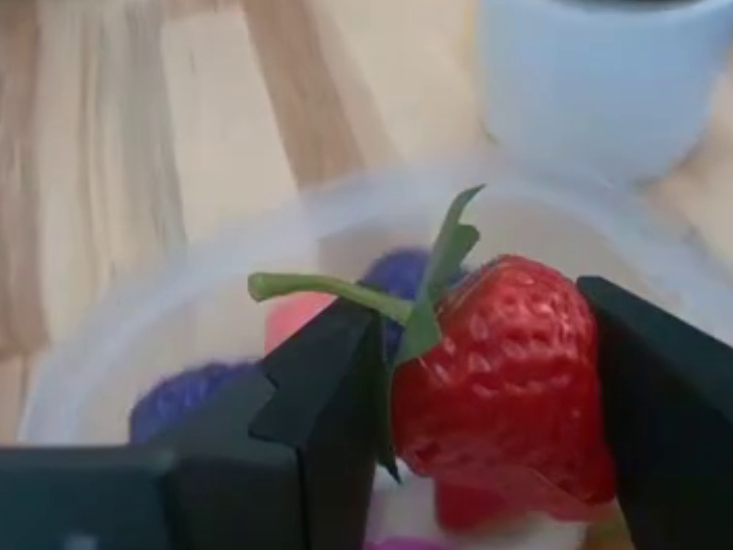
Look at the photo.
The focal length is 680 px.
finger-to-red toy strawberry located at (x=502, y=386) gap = 2.5 cm.
